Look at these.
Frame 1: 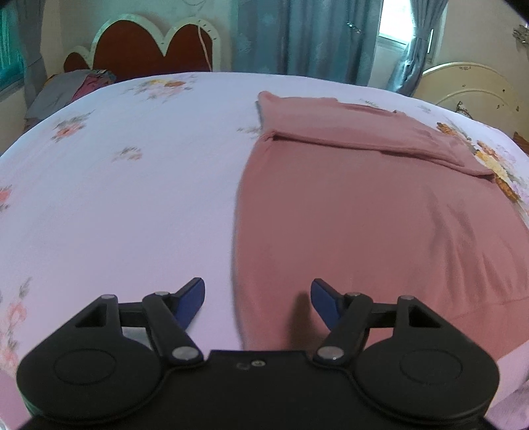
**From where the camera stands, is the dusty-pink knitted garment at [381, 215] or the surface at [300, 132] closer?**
Between the dusty-pink knitted garment at [381, 215] and the surface at [300, 132], the one closer to the camera is the dusty-pink knitted garment at [381, 215].

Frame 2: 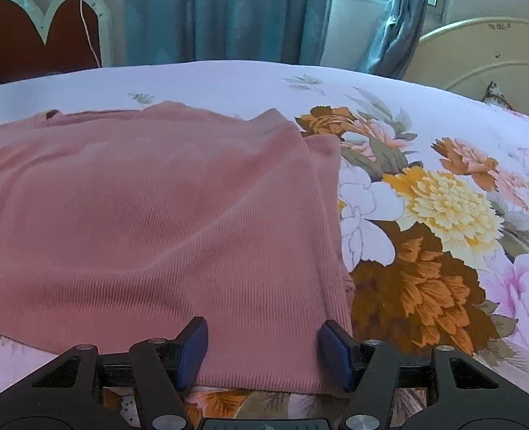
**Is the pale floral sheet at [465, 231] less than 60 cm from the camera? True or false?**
true

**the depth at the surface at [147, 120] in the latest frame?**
The camera is separated from the surface at [147, 120] in the latest frame by 29.2 cm.

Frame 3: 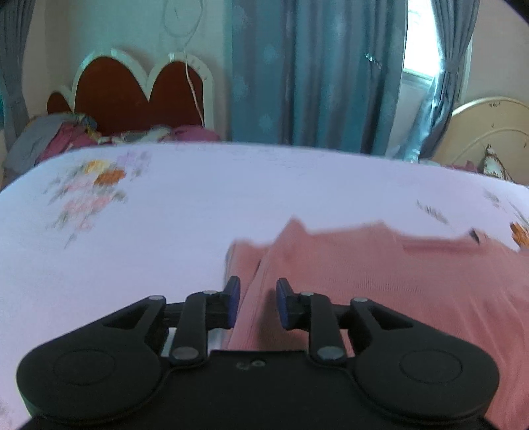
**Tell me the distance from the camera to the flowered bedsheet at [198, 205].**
The distance between the camera and the flowered bedsheet at [198, 205] comes out to 29.8 cm.

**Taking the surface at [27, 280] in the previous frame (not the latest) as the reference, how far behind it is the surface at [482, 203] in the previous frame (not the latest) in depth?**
The extra depth of the surface at [482, 203] in the previous frame (not the latest) over the surface at [27, 280] in the previous frame (not the latest) is 11.6 cm.

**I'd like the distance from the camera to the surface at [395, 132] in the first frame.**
The surface at [395, 132] in the first frame sits 38.4 cm from the camera.

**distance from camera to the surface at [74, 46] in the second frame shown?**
From the lens, the surface at [74, 46] in the second frame shown is about 120.5 cm away.

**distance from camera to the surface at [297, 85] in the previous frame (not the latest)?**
Along the camera's viewing axis, the surface at [297, 85] in the previous frame (not the latest) is 43.4 cm out.

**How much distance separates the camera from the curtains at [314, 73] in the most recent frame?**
The curtains at [314, 73] in the most recent frame is at a depth of 100.1 cm.

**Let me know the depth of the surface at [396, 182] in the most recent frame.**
The z-distance from the camera to the surface at [396, 182] in the most recent frame is 36.7 cm.

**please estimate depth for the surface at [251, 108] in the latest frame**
Measured from the camera, the surface at [251, 108] in the latest frame is 112.2 cm away.

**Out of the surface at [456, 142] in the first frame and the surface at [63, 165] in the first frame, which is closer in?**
Between the surface at [456, 142] in the first frame and the surface at [63, 165] in the first frame, the lens is nearest to the surface at [63, 165] in the first frame.

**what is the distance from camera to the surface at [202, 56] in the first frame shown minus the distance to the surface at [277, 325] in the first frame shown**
Relative to the camera, the surface at [202, 56] in the first frame shown is deeper than the surface at [277, 325] in the first frame shown by 111.3 cm.

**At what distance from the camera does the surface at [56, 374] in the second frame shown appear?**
The range from the camera to the surface at [56, 374] in the second frame shown is 6.5 cm.

